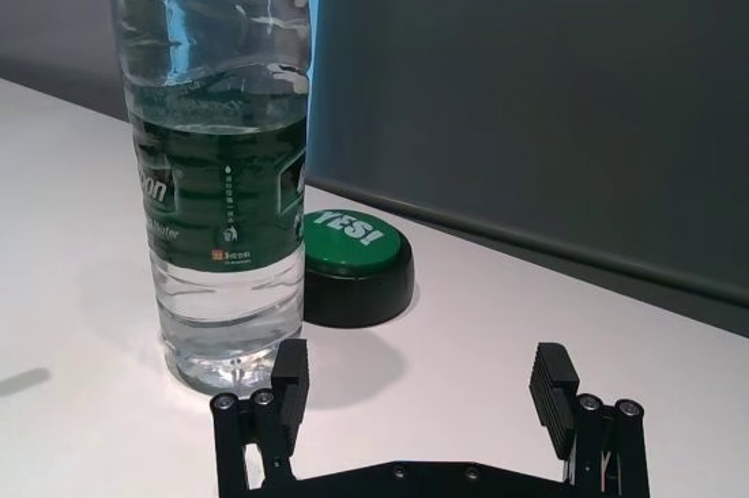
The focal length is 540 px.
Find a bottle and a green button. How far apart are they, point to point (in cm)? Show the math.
Bottle: at (211, 29), depth ≈ 15.3 cm
Green button: at (350, 244), depth ≈ 29.4 cm
Offset in the image plane ≈ 5.9 cm
Depth offset = 29.4 - 15.3 = 14.1 cm
Total distance = √(offset in the image plane² + depth offset²) = √(5.9² + 14.1²) = 15.3 cm
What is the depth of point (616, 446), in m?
0.132
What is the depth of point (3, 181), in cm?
38.3
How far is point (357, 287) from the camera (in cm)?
28.2
